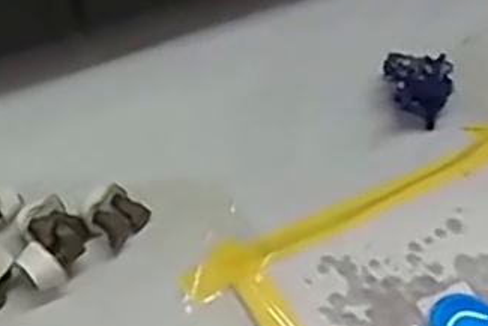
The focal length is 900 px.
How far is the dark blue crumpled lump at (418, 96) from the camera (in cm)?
42.5
